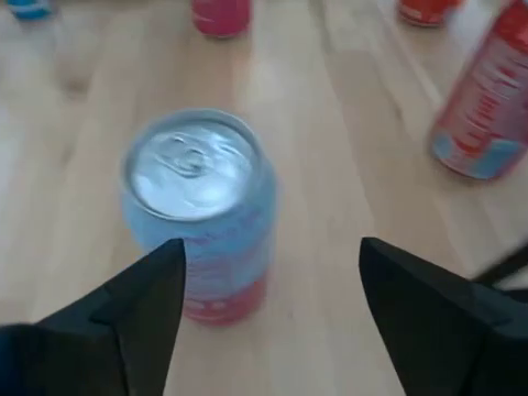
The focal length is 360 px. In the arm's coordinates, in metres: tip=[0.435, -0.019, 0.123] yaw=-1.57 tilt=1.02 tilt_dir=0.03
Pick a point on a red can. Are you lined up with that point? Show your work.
Red can: at (222, 18)
Going straight down, the gripper lands at: (263, 359)
Offset right in the image: about -0.029 m
Offset up in the image: about 0.314 m
Image right, in the arm's axes = (cos(yaw), sin(yaw)) = (cos(-1.57), sin(-1.57)) = (0.001, -1.000)
Image up, in the arm's axes = (-sin(yaw), cos(yaw)) = (1.000, 0.001)
Move = offset right * image right + offset up * image up = -0.029 * (0.001, -1.000) + 0.314 * (1.000, 0.001) = (0.314, 0.029) m
Target = tip + move = (0.435, -0.019) + (0.314, 0.029) = (0.749, 0.010) m
Distance to move = sqrt(0.314^2 + 0.029^2) = 0.315 m
Lined up (within 0.02 m)? 0.315 >= 0.02, so no
